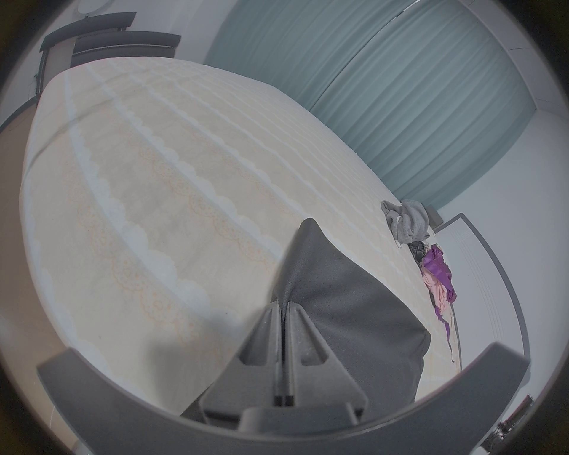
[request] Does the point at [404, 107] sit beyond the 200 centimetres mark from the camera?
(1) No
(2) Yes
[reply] 1
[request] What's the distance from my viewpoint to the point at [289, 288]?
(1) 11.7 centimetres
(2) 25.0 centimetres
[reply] 1
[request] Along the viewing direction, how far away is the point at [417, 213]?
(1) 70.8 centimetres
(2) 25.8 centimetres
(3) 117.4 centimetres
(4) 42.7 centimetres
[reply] 4
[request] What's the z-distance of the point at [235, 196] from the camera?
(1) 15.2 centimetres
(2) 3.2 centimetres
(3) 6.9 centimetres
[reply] 1
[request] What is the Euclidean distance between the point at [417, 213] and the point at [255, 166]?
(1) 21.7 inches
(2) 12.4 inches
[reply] 1
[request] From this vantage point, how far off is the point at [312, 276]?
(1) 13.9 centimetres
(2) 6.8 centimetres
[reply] 1
